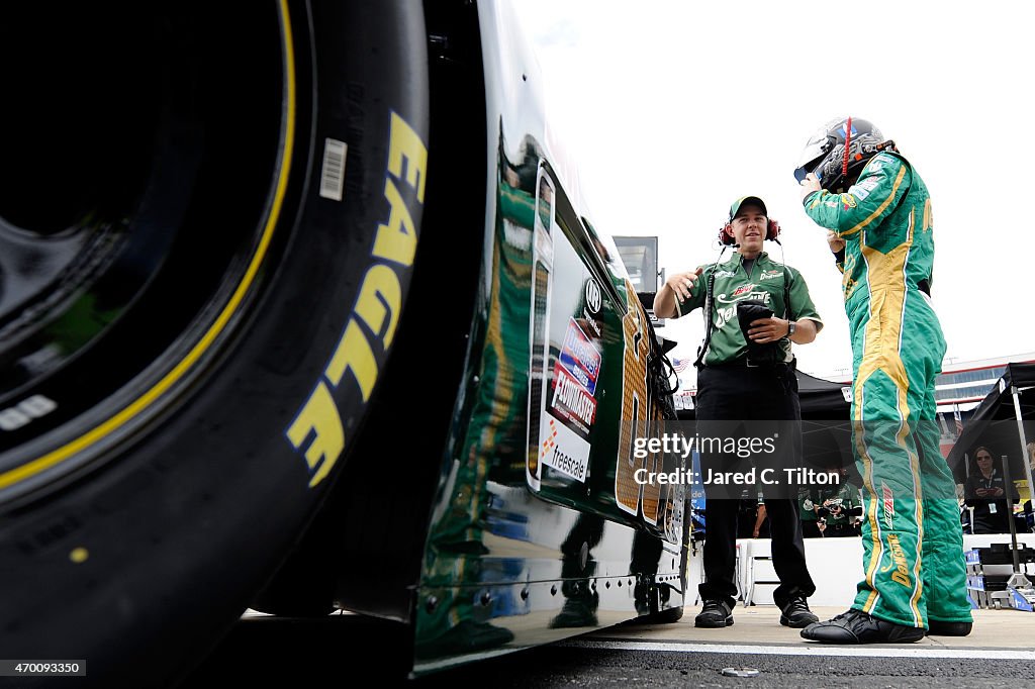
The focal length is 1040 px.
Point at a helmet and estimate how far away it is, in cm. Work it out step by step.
Position in the image: (841, 152)
Edge pixels: (794, 176), (879, 130)
Span in pixels = sqrt((879 - 794)**2 + (176 - 130)**2) = 97 px
Real span ~ 31.9 cm
Depth = focal length * real span / span in pixels = 1040 * 31.9 / 97 = 342.0 cm
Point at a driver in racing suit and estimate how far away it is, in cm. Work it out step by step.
Position in the image: (891, 387)
Edge pixels: (862, 122), (916, 640)
Span in pixels = sqrt((916 - 862)**2 + (640 - 122)**2) = 521 px
Real span ~ 156.9 cm
Depth = focal length * real span / span in pixels = 1040 * 156.9 / 521 = 313.2 cm
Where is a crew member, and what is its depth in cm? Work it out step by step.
Position in the image: (747, 395)
Edge pixels: (741, 200), (781, 621)
Span in pixels = sqrt((781 - 741)**2 + (621 - 200)**2) = 423 px
Real span ~ 161.1 cm
Depth = focal length * real span / span in pixels = 1040 * 161.1 / 423 = 396.1 cm
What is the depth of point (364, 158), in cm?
156.7
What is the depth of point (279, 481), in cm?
148.1
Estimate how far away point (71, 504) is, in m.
1.410
